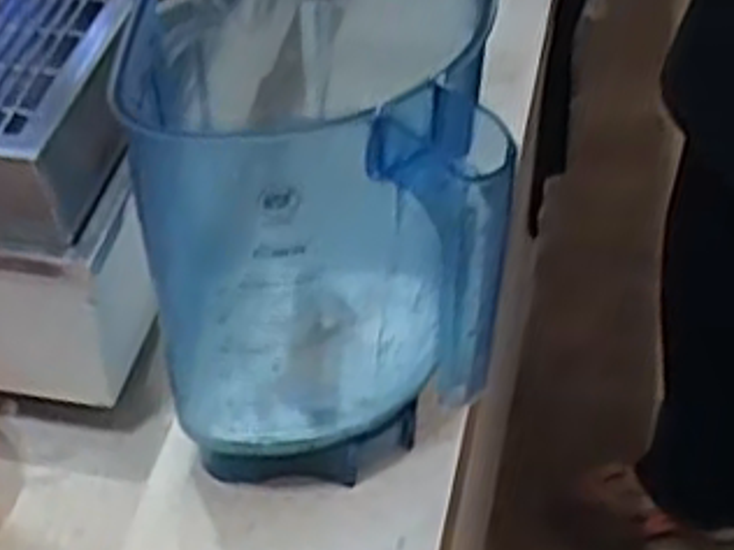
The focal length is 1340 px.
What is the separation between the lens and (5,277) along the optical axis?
0.590m

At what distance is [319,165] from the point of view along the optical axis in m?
0.499

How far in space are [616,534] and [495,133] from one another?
112.7cm

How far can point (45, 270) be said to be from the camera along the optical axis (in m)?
0.589

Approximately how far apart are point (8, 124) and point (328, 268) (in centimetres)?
16.0

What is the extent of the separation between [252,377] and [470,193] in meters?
0.144

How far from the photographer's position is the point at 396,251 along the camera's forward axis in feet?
1.816

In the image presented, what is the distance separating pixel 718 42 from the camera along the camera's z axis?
124.0cm

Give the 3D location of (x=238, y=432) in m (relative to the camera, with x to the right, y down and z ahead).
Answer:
(-0.059, 0.072, 0.603)

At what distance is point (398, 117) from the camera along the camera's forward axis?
498mm

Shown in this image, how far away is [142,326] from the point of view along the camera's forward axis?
0.616 metres

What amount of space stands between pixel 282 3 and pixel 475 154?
15.6cm

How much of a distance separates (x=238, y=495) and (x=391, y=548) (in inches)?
3.12

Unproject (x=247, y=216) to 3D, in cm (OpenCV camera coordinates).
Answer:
(-4.6, -2.2, 51.1)

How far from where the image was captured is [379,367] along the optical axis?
0.607m

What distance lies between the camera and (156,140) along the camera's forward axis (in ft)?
1.618

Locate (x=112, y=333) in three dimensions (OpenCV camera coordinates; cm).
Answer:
(-11.8, 2.7, 61.5)
